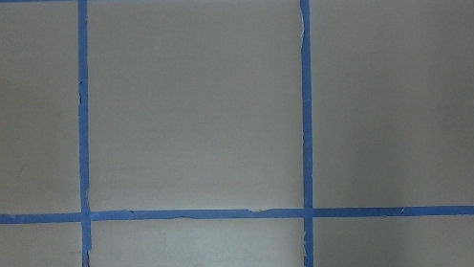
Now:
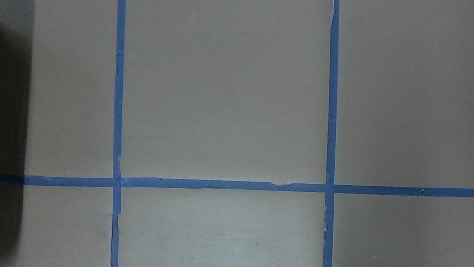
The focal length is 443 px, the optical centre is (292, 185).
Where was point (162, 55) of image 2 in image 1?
[128, 83]
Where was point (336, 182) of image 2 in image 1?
[314, 206]
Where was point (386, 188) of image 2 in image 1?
[365, 209]
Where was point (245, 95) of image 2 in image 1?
[216, 120]
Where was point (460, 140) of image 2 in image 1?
[437, 157]
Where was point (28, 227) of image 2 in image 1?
out of view
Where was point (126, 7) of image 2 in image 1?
[87, 33]
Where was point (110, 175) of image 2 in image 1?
[78, 210]
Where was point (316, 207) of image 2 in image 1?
[295, 232]
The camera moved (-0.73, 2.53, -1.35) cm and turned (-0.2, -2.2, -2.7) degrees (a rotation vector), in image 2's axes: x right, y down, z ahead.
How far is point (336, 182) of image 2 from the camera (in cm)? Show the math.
Same point in image 1: (314, 206)
Lens distortion: small
Corrected for the turn = (314, 206) rotated by (0.2, 2.2, 2.7) degrees = (330, 206)
Disparity in y = 206 - 182 = 24 px
Pixels from centre = 206 - 185 = 21 px
Depth = (focal length * move down - pixels from centre * move ahead) / disparity = (443 * 2.53 - 21 * (-1.35)) / 24 = (1120.79 - (-28.35)) / 24 = 1149.14 / 24 = 47.9 cm
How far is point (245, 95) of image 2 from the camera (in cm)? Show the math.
Same point in image 1: (216, 120)
Lens distortion: small
Corrected for the turn = (216, 120) rotated by (0.2, 2.2, 2.7) degrees = (237, 116)
Disparity in y = 116 - 95 = 21 px
Pixels from centre = 116 - 185 = -69 px
Depth = (focal length * move down - pixels from centre * move ahead) / disparity = (443 * 2.53 - (-69) * (-1.35)) / 21 = (1120.79 - 93.15) / 21 = 1027.64 / 21 = 48.9 cm
